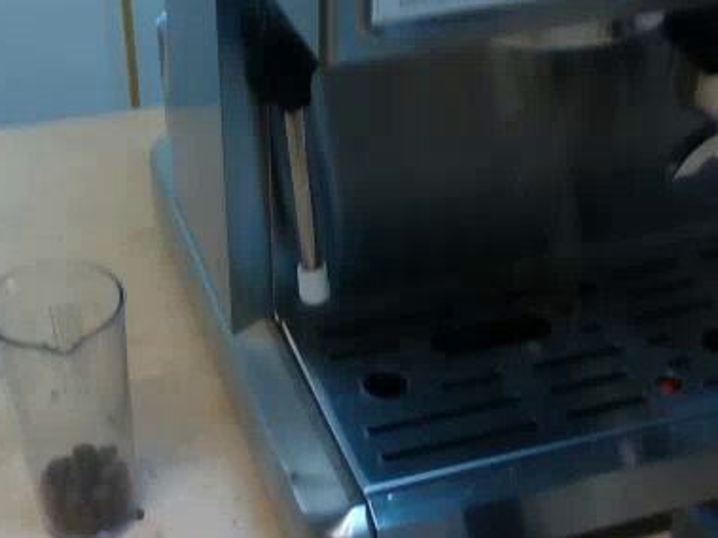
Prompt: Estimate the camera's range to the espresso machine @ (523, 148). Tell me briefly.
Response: 499 mm or so.

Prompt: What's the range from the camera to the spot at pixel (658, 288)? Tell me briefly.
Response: Looks like 524 mm.

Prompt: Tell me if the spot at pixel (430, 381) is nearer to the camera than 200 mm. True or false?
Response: False

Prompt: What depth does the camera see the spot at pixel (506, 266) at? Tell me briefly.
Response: Roughly 531 mm.

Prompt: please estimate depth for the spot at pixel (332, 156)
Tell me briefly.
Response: It's 463 mm away.

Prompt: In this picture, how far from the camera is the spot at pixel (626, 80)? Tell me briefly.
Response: Estimated at 499 mm.

